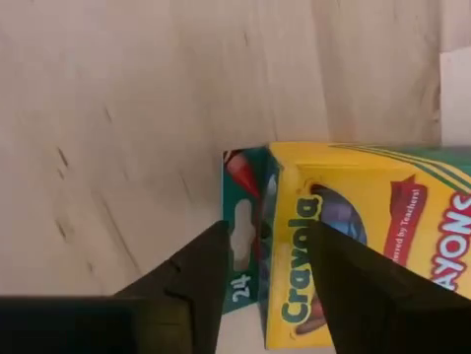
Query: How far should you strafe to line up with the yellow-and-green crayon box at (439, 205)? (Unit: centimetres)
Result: 5.1 centimetres to the right
